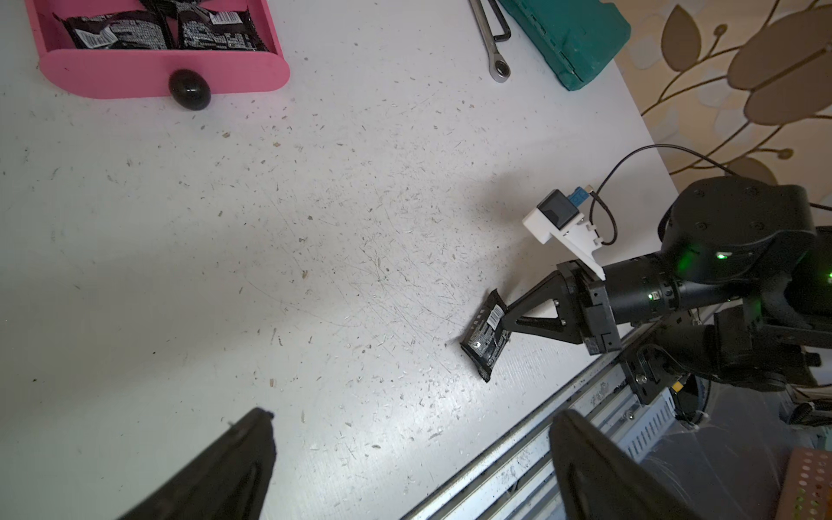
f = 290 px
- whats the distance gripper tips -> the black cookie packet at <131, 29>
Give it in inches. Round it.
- 14 in
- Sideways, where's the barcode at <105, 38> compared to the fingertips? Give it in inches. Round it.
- left: 10 in
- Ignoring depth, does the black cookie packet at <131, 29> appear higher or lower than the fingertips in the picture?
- higher
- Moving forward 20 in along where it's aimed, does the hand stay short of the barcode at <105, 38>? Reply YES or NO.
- NO
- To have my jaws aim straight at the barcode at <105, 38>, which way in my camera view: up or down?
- up
